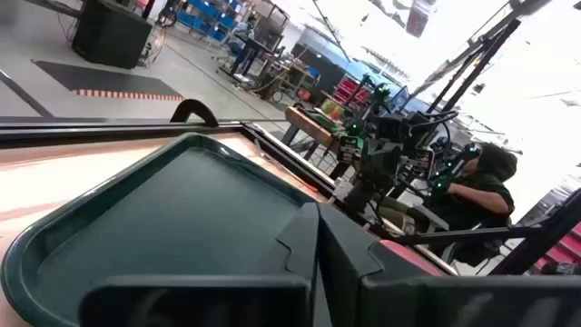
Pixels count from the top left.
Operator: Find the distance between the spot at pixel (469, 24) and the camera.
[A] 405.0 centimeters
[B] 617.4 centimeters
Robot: A
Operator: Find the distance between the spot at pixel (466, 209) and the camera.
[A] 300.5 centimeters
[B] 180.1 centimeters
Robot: B
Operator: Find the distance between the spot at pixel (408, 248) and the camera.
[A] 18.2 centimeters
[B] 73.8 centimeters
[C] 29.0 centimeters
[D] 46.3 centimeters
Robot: B
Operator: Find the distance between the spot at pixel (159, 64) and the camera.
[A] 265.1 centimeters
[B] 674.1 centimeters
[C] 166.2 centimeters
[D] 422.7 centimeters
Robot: D
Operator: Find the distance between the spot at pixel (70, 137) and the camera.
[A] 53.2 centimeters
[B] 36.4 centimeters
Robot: B
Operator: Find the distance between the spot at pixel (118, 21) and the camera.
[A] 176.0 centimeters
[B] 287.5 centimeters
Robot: B
